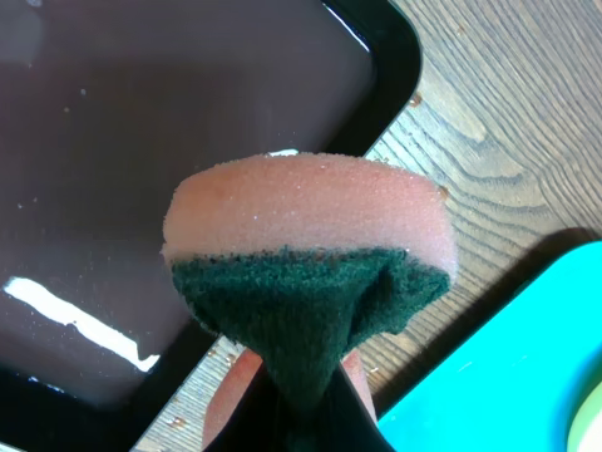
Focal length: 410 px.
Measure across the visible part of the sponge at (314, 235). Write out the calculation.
Actual size ~ 4.7 cm
Opposite edges: (210, 329), (391, 167)
Size in pixels = sqrt((391 - 210)**2 + (329 - 167)**2) = 243 px
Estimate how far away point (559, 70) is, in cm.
23.3
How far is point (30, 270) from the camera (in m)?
0.21
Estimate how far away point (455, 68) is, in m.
0.22
